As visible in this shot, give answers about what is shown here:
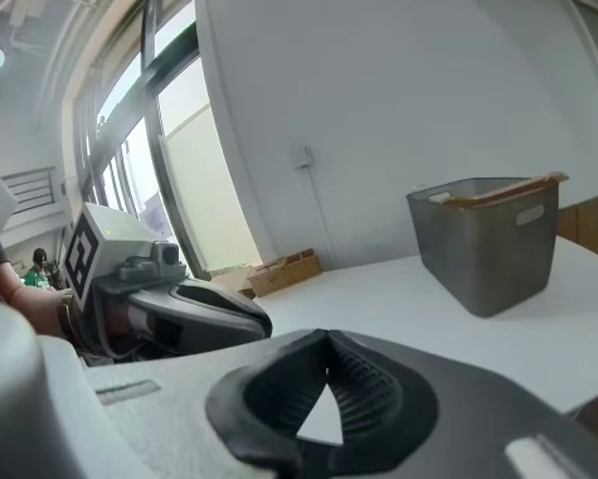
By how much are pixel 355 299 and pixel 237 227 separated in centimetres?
112.5

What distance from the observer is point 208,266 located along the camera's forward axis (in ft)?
5.523

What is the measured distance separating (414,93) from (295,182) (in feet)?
2.097

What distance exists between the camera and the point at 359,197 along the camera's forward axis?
76.7 centimetres

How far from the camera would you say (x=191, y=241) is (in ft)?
5.332

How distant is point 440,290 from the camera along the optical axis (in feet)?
1.317

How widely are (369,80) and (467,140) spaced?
1.582 feet

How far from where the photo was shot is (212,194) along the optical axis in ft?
4.688

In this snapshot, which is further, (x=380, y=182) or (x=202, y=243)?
(x=202, y=243)

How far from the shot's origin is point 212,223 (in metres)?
1.513

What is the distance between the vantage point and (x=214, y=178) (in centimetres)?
137.6

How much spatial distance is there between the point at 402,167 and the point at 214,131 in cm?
131.3

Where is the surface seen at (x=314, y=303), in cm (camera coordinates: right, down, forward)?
(4.6, 20.6, 60.0)

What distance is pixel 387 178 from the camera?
0.705m

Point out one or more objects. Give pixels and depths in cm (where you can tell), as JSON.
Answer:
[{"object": "hanger", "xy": [505, 192]}, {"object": "container", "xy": [492, 246], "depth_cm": 21.4}]

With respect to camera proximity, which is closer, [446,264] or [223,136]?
[446,264]

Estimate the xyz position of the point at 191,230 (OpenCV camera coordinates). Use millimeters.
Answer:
(-958, -81, 1625)

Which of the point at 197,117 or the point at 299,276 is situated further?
the point at 197,117
